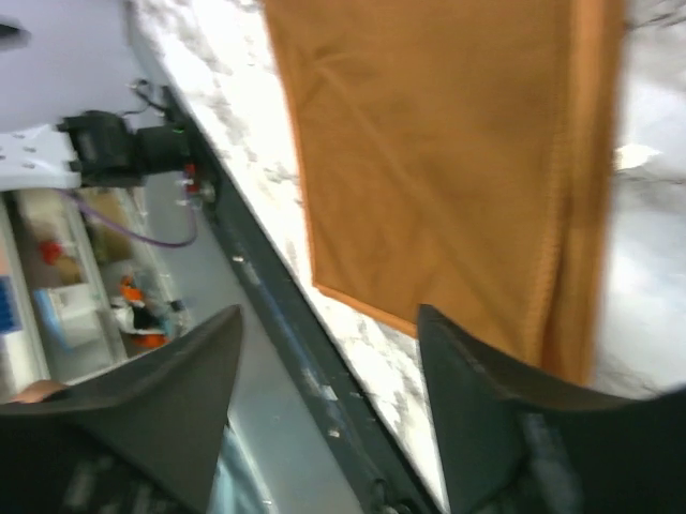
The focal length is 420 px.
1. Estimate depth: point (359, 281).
32.7cm from the camera.
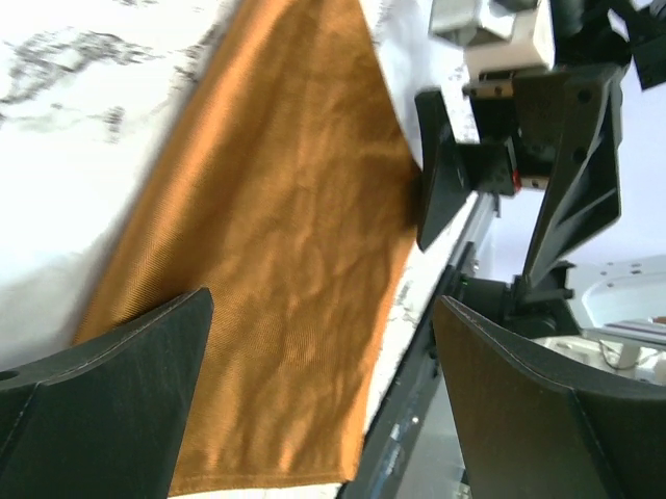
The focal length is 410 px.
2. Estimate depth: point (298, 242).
21.1cm from the camera.
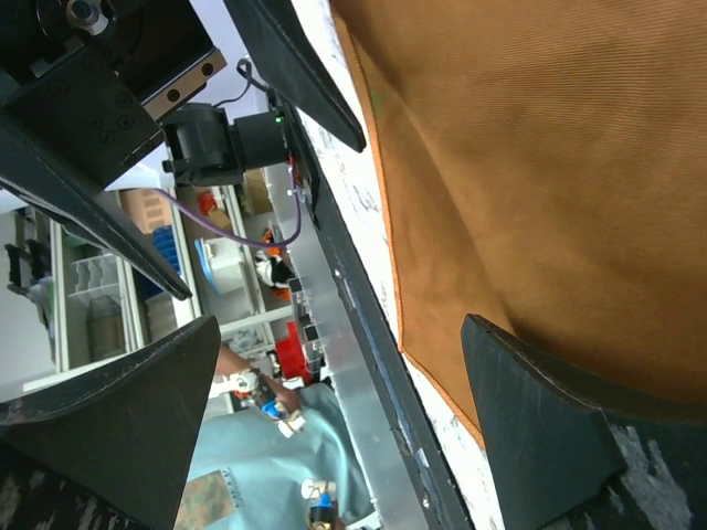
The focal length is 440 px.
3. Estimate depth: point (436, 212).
20.4cm from the camera.
